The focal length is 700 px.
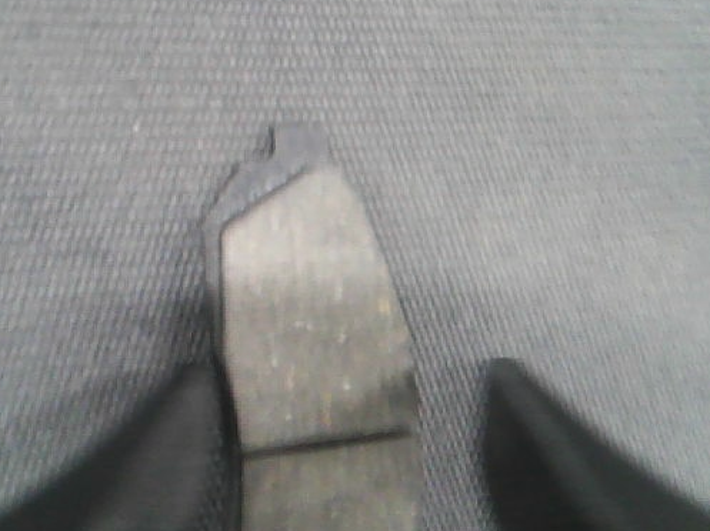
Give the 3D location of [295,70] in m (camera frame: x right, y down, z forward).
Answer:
(-0.012, -0.038, 0.136)

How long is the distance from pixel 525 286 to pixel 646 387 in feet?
0.13

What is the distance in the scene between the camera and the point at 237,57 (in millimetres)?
133

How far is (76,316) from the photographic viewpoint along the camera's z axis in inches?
5.12

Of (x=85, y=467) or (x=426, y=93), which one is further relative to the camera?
(x=426, y=93)

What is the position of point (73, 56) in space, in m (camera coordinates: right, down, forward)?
(-0.051, -0.038, 0.126)

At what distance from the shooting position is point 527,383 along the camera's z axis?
0.374 ft

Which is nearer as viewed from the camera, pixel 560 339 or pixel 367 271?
pixel 367 271

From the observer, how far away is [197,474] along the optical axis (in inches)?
4.13

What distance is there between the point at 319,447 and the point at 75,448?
0.149ft

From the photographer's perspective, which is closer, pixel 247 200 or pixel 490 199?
pixel 247 200

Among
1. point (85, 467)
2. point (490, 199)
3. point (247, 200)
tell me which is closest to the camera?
point (85, 467)

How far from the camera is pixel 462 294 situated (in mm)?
149

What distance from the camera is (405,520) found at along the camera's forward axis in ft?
0.43

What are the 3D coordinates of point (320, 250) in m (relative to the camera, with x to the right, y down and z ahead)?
(-0.006, -0.003, 0.126)

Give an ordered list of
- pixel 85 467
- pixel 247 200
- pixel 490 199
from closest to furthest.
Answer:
pixel 85 467 → pixel 247 200 → pixel 490 199

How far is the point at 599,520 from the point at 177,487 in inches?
2.06

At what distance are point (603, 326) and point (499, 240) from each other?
0.104ft

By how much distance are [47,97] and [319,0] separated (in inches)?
2.11

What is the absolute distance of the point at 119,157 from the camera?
129mm

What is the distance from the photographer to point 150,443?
8.9 cm

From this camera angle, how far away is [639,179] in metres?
0.16

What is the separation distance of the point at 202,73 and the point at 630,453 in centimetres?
12.4
